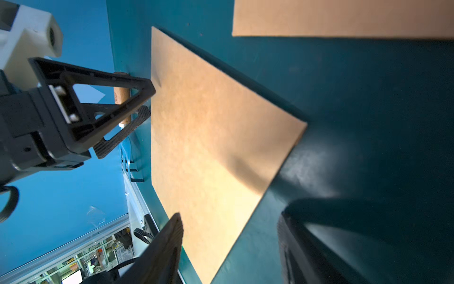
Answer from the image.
> For alignment with the bag at [208, 147], would you move the gripper left or right?
[1] right
[2] left
2
> How far is the bag at [208, 147] from the tool's pointing line, up or down, in the wrist camera image?
Up by 17 mm.
> How far in the gripper's pointing direction does the bag at [208, 147] lie beyond the fingertips?
[1] 53 mm
[2] 31 mm
[3] 91 mm
1
